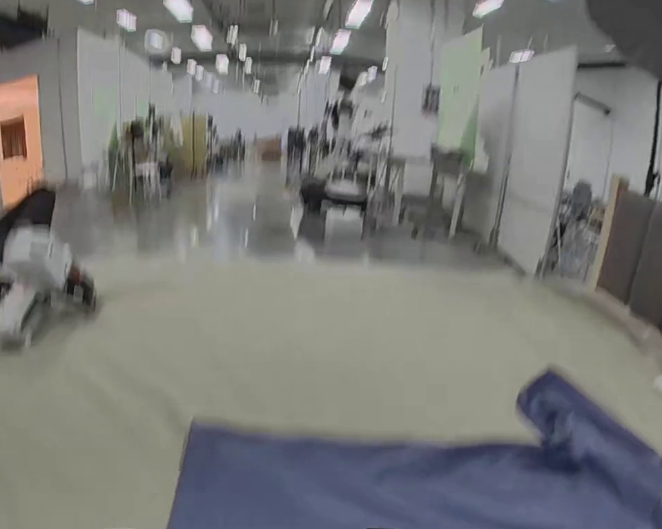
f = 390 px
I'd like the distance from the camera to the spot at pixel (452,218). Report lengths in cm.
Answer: approximately 398.4 centimetres
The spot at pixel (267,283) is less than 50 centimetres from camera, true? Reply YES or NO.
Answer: NO
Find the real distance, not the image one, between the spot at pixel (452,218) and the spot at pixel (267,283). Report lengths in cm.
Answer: approximately 343.3 centimetres
